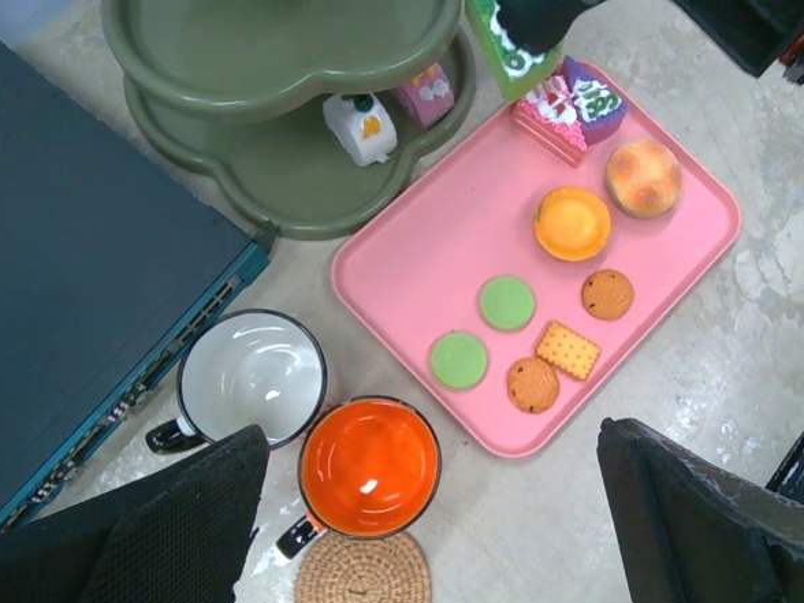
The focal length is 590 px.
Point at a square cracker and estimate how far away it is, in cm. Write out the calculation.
Pixel: (568, 349)
Edges: (542, 336), (593, 365)
Span in pixels = √((593 − 542)² + (365 − 336)²) = 59 px
Real span ≈ 4.7 cm
Distance = focal length × real span ÷ span in pixels = 590 × 4.7 ÷ 59 = 47.0 cm
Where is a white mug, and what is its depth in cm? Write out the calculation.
Pixel: (253, 379)
Edges: (176, 383), (329, 375)
Span in pixels = √((329 − 176)² + (383 − 375)²) = 153 px
Real span ≈ 9.1 cm
Distance = focal length × real span ÷ span in pixels = 590 × 9.1 ÷ 153 = 35.1 cm
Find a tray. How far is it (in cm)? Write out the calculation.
Pixel: (446, 239)
Edges: (414, 375), (661, 129)
Span in pixels = √((661 − 414)² + (375 − 129)²) = 349 px
Real span ≈ 30.6 cm
Distance = focal length × real span ÷ span in pixels = 590 × 30.6 ÷ 349 = 51.7 cm
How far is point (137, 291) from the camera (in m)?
0.409
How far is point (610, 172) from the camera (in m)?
0.484
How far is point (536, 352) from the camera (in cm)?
46.8
